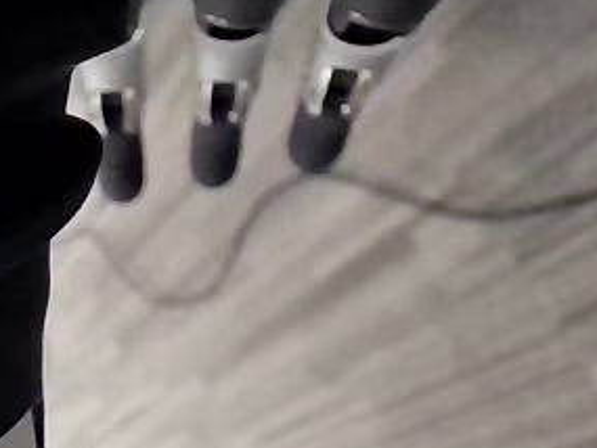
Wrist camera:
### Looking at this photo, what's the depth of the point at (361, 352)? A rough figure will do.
About 77 cm

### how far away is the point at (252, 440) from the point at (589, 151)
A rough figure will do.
About 58 cm

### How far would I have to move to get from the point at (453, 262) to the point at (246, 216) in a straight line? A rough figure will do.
About 28 cm

